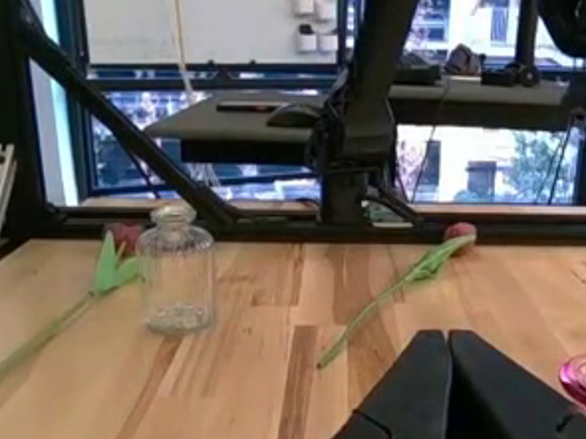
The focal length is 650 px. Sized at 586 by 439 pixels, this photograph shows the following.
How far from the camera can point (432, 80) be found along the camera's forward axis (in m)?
1.136

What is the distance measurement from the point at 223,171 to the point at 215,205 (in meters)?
0.480

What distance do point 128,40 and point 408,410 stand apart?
3408 millimetres

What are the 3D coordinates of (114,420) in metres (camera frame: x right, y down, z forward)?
(-0.114, 0.131, 0.432)

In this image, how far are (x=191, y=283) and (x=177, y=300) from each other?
0.060 ft

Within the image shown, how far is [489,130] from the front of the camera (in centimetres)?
109.5

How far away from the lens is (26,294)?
63.4 centimetres

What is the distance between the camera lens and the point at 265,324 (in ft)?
1.840

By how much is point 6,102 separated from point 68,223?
14.7 centimetres

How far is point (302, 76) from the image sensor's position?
338.3 cm

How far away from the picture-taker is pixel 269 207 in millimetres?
863

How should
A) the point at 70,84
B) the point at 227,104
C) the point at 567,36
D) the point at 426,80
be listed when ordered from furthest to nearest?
the point at 227,104, the point at 426,80, the point at 70,84, the point at 567,36

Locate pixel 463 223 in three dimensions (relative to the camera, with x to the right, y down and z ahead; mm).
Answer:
(209, 5, 764)

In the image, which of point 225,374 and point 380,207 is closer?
point 225,374

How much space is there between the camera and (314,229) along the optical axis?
30.43 inches

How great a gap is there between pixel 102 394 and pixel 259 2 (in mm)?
3045

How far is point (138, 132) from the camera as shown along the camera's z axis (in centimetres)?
75.7

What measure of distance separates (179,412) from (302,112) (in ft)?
2.724

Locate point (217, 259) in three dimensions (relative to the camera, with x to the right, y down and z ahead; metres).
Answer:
(-0.079, 0.044, 0.722)

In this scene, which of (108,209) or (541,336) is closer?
(541,336)

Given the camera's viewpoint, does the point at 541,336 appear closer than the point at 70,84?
Yes

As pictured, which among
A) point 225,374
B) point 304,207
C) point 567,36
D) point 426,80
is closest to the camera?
point 567,36

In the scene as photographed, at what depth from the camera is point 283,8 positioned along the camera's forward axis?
3.280m
